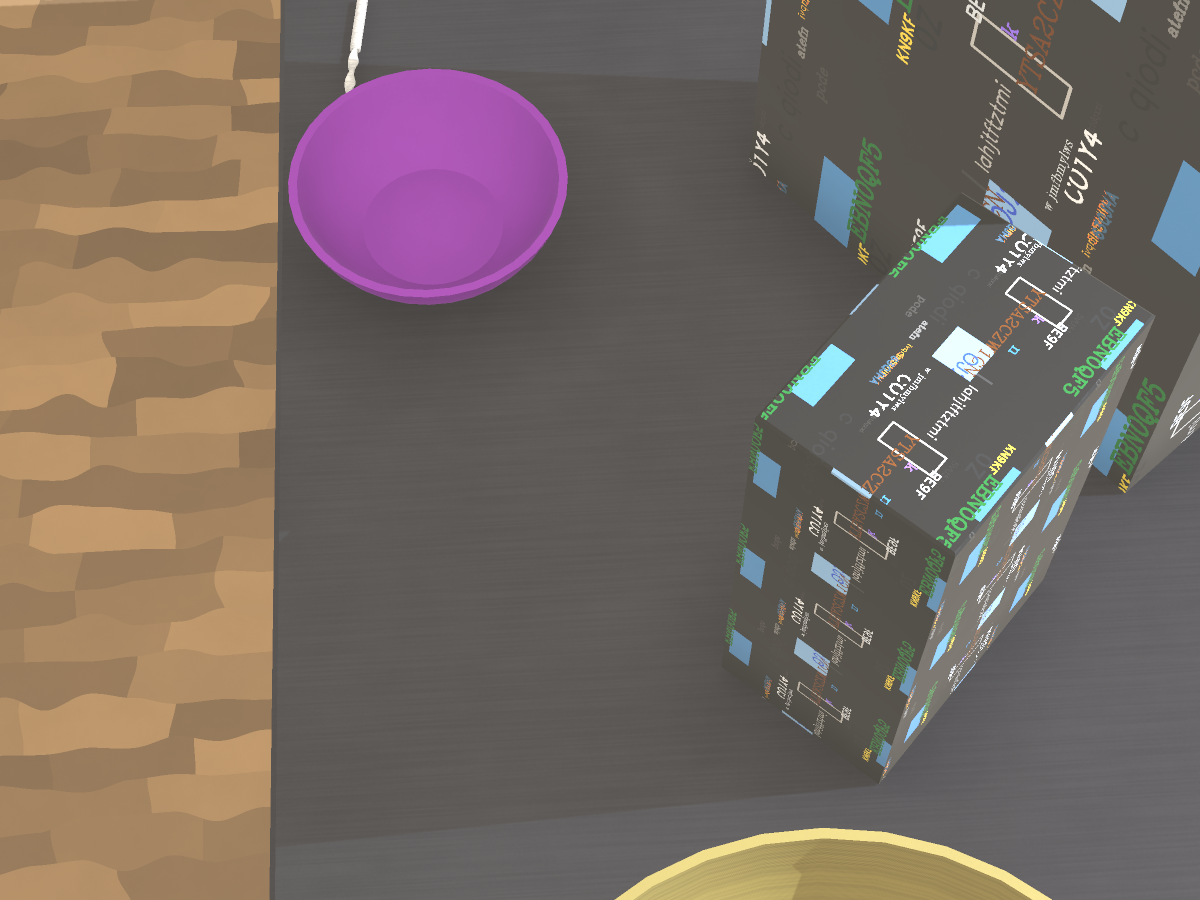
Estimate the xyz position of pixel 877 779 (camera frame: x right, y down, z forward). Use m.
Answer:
(0.087, 0.103, 0.682)

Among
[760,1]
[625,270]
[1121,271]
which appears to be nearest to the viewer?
[1121,271]

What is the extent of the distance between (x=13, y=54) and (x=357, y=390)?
112.5 cm

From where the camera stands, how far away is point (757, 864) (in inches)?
23.94

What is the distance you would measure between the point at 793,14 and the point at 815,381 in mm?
193

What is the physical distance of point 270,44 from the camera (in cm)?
177.1

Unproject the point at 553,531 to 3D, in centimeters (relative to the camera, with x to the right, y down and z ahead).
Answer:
(-1.5, 2.7, 72.8)

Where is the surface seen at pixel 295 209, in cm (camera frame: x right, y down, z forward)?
(-10.4, -8.2, 75.0)

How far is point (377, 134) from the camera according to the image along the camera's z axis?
2.578ft

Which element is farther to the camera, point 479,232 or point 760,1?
point 760,1

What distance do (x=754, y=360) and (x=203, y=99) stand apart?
1081 mm

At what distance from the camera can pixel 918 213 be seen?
0.728 meters

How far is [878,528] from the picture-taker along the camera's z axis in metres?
0.559

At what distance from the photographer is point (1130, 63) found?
59.3 centimetres

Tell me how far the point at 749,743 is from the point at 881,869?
8.9 centimetres

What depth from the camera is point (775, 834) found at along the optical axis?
1.969 ft

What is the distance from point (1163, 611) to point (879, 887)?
160 millimetres

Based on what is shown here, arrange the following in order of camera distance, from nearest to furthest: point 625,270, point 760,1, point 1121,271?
point 1121,271
point 625,270
point 760,1

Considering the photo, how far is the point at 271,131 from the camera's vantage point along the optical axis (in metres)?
1.729

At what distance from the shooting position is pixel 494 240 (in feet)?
2.554

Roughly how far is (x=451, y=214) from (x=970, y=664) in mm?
246

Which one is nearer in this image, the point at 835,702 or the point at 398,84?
the point at 835,702

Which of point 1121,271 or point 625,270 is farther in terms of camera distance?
point 625,270
